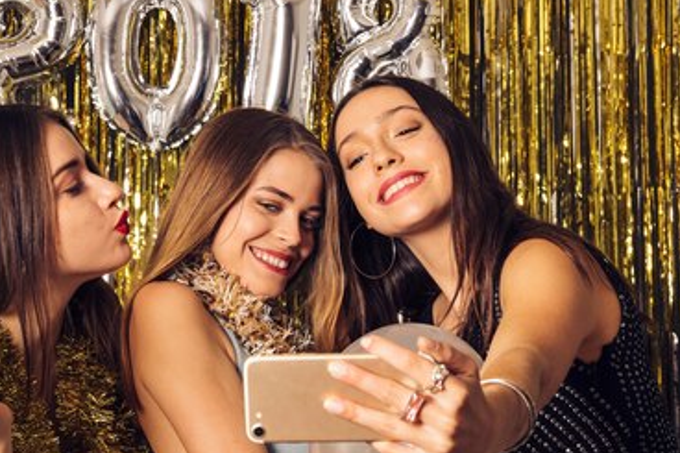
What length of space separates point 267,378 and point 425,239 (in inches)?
35.7

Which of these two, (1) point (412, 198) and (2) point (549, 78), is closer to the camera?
(1) point (412, 198)

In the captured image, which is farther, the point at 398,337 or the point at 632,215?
the point at 632,215

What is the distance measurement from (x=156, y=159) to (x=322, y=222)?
33.8 inches

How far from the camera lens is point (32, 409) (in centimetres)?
177

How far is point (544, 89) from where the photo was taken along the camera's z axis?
120 inches

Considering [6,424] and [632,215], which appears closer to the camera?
[6,424]

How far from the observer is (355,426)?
1.15 meters

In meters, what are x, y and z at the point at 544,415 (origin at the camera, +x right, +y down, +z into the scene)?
(0.27, 0.25, 1.74)

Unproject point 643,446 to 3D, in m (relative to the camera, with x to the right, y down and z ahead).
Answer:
(0.41, 0.29, 1.78)

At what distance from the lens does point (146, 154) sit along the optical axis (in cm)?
291

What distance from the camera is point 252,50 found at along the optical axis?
2.79 meters

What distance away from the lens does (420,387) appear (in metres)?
1.11

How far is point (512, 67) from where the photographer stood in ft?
9.96

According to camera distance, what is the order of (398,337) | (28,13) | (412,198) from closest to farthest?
(398,337) < (412,198) < (28,13)

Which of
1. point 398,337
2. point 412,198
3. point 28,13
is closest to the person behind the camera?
point 398,337

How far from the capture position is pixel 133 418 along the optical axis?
6.63ft

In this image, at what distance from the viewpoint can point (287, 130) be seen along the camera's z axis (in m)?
2.13

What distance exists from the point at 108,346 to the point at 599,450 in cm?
78

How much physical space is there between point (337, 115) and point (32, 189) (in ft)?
1.84

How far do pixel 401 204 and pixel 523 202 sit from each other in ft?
3.48

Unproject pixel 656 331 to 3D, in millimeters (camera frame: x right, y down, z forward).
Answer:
(714, 239, 3010)

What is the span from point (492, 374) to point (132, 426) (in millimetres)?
868
